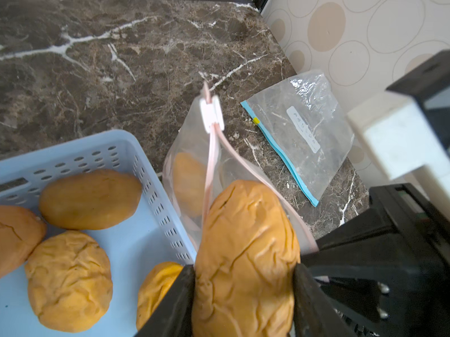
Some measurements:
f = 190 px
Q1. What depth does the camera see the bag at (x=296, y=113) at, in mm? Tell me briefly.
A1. The estimated depth of the bag at (x=296, y=113) from the camera is 486 millimetres.

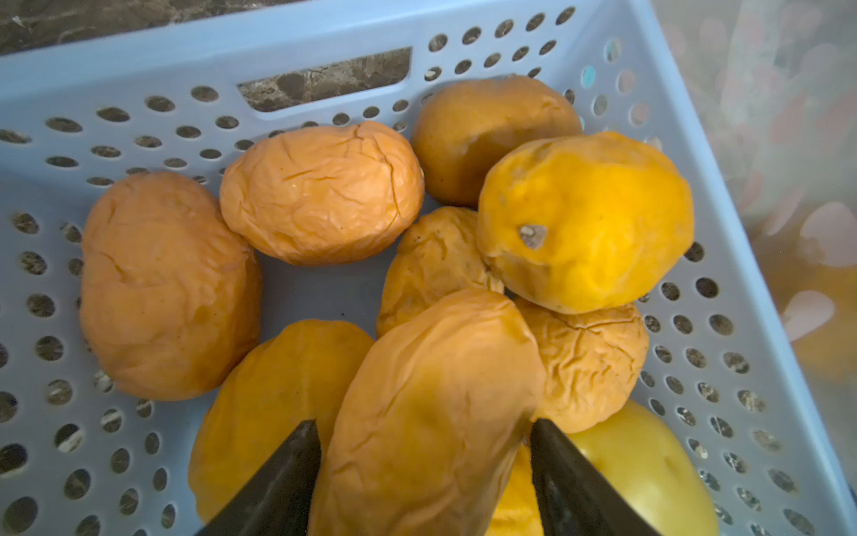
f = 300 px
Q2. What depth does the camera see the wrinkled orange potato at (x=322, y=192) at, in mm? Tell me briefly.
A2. The estimated depth of the wrinkled orange potato at (x=322, y=192) from the camera is 116 millimetres.

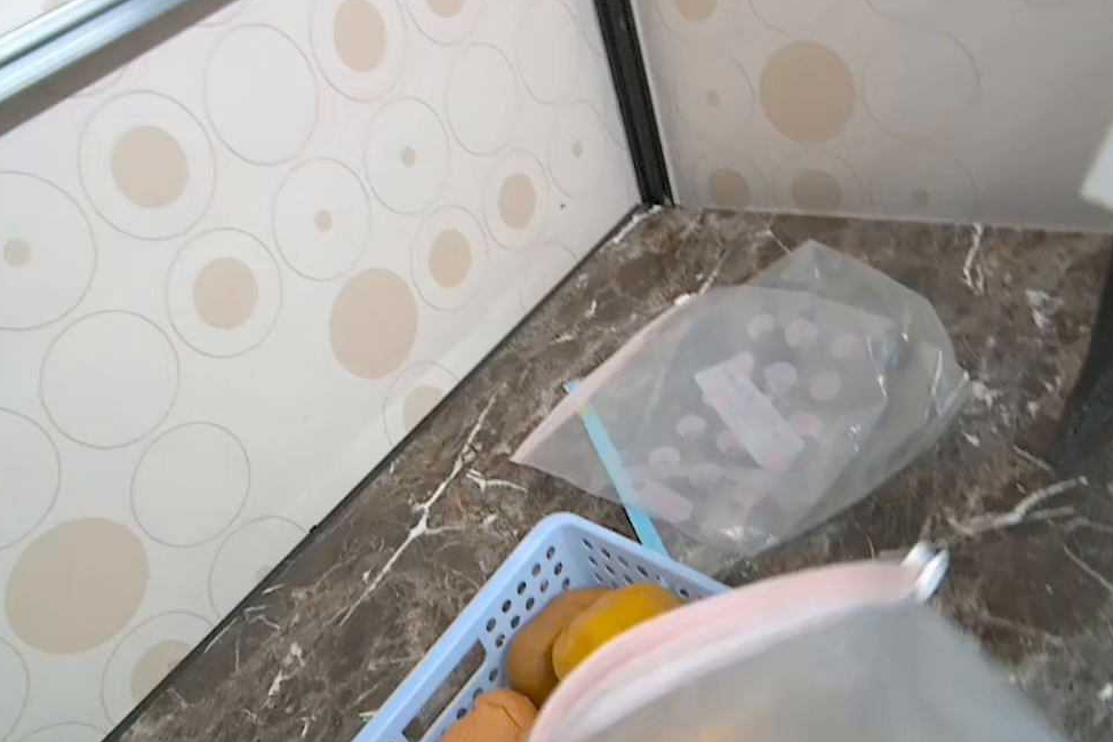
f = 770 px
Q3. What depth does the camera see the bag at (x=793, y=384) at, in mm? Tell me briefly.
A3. The estimated depth of the bag at (x=793, y=384) from the camera is 624 millimetres.

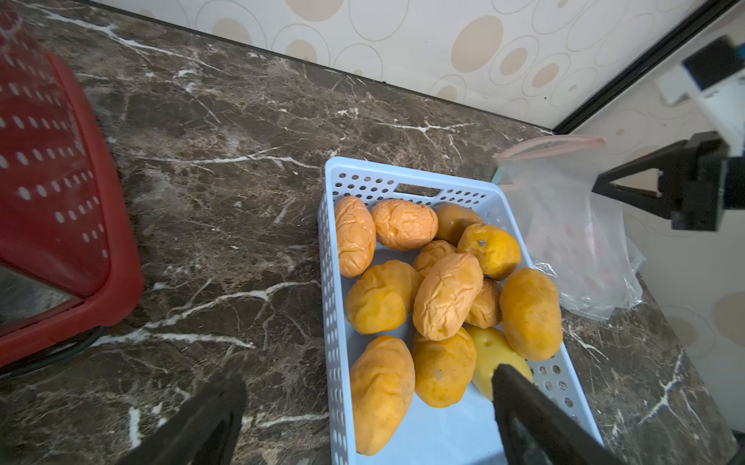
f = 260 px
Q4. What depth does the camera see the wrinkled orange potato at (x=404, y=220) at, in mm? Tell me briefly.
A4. The estimated depth of the wrinkled orange potato at (x=404, y=220) from the camera is 306 millimetres.

